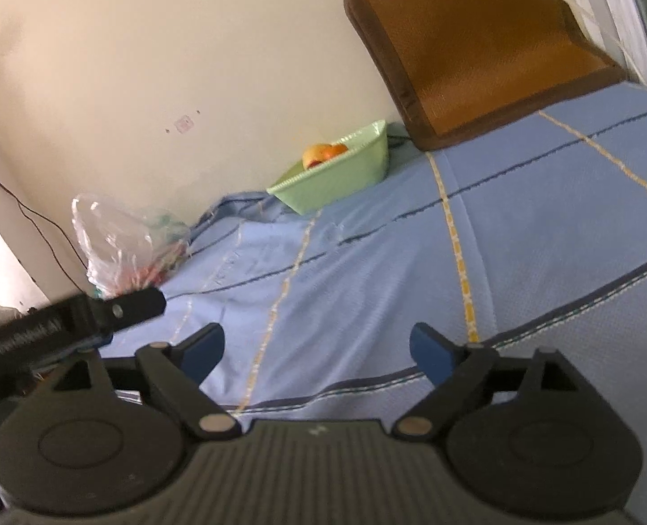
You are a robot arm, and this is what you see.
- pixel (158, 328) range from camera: 389 mm.
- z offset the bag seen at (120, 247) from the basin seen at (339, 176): 141 mm.
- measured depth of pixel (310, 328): 238 mm.
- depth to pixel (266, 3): 398 mm.
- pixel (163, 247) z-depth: 582 mm.
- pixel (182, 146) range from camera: 554 mm.
